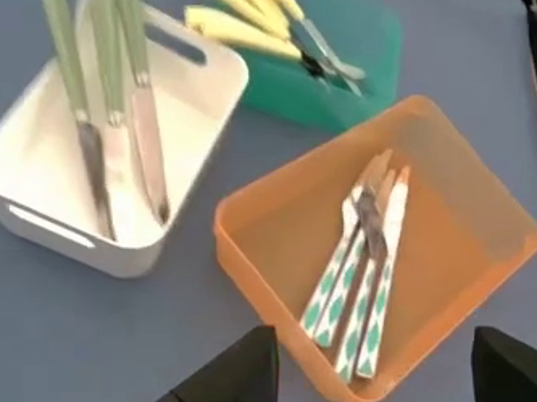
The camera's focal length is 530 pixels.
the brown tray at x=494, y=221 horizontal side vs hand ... right
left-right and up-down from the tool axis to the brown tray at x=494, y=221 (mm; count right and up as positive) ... 149, -83
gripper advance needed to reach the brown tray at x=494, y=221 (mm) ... 399
